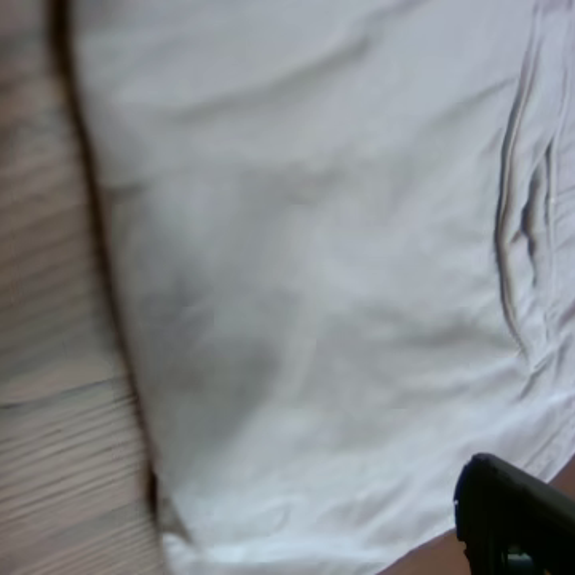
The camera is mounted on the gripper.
Say whether the arm needs to shift left or right to align with the cloth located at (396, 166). -> right
From the fingertips, how far forward (along the gripper axis) is the cloth (metres)? -> 0.097m
in the cam frame, jaws up or down toward the cloth -> up
